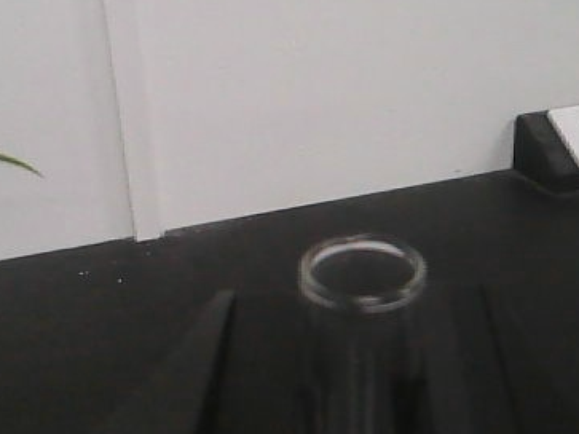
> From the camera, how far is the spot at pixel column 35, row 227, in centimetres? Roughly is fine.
The camera is 77 cm from the spot at pixel column 35, row 227.
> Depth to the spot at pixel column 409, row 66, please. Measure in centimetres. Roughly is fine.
82 cm.
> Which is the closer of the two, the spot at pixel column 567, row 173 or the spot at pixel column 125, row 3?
The spot at pixel column 125, row 3 is the nearer one.
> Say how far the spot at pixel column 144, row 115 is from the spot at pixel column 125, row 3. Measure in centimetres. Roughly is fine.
They're about 11 cm apart.
